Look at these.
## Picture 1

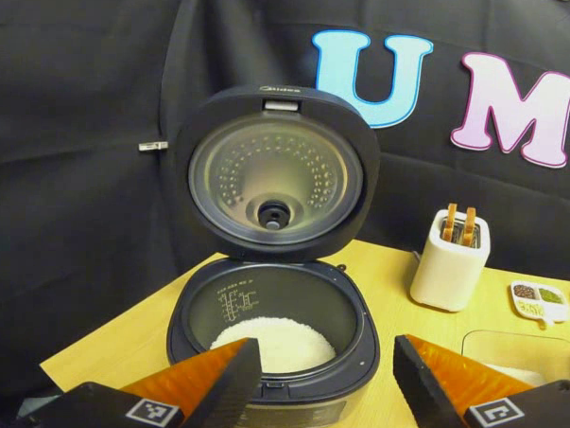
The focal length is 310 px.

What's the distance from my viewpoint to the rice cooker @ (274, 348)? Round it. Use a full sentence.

From where the picture was taken, the rice cooker @ (274, 348) is about 0.39 metres away.

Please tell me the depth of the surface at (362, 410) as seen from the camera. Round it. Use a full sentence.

The range from the camera to the surface at (362, 410) is 0.32 metres.

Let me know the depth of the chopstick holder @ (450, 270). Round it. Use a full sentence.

From the look of it, the chopstick holder @ (450, 270) is 0.48 metres from the camera.

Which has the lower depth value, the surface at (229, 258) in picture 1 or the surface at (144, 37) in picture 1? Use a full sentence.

Between the surface at (229, 258) in picture 1 and the surface at (144, 37) in picture 1, the lens is nearest to the surface at (229, 258) in picture 1.

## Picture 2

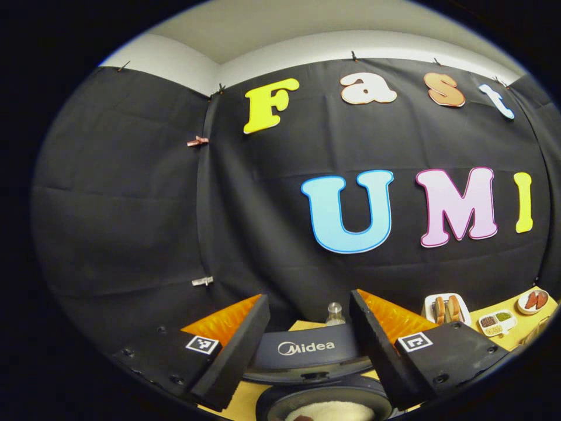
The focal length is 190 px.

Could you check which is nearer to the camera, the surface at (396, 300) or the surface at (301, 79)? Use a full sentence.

Between the surface at (396, 300) and the surface at (301, 79), the one that comes first in depth is the surface at (396, 300).

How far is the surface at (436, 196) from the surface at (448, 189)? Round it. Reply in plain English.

Straight-line distance, the surface at (436, 196) to the surface at (448, 189): 0.06 metres.

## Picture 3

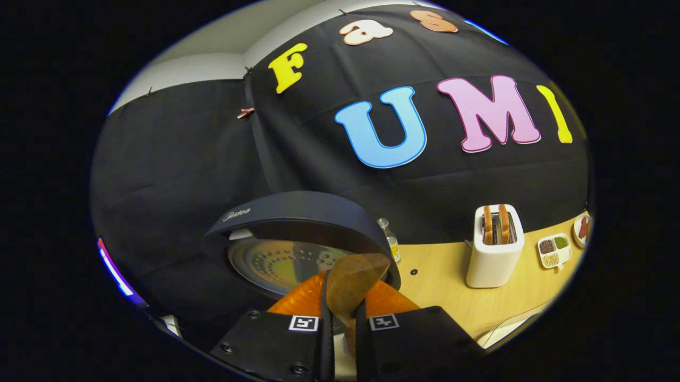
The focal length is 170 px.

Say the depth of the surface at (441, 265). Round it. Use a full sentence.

The z-distance from the camera to the surface at (441, 265) is 0.45 metres.

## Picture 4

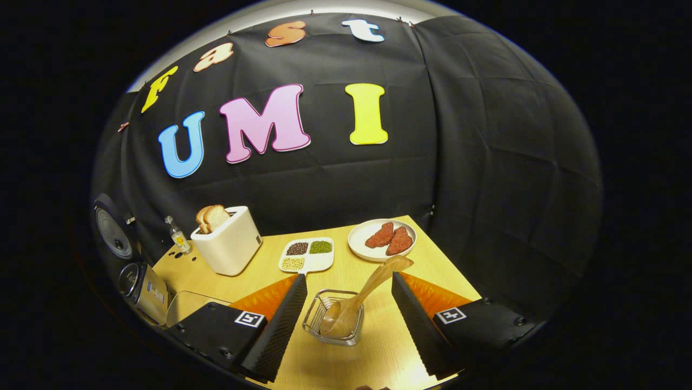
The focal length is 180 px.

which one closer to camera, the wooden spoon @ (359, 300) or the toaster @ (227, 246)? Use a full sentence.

Of the wooden spoon @ (359, 300) and the toaster @ (227, 246), the lower depth value goes to the wooden spoon.

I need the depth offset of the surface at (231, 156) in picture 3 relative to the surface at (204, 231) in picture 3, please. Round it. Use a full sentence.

Relative to the camera, the surface at (231, 156) in picture 3 is deeper than the surface at (204, 231) in picture 3 by 0.21 metres.

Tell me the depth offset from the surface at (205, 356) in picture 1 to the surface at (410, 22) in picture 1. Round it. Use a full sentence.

Behind the surface at (205, 356) in picture 1, at a greater camera distance, sits the surface at (410, 22) in picture 1, by 0.47 metres.

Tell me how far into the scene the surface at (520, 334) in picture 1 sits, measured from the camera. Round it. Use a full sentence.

Looking through the camera, the surface at (520, 334) in picture 1 is about 0.40 metres away.

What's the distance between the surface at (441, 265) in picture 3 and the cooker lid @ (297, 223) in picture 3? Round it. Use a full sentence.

The distance of the surface at (441, 265) in picture 3 from the cooker lid @ (297, 223) in picture 3 is about 0.55 metres.

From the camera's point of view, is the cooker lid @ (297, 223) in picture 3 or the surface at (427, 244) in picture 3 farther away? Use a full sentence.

When the surface at (427, 244) in picture 3 and the cooker lid @ (297, 223) in picture 3 are compared by camera distance, the farther is the surface at (427, 244) in picture 3.

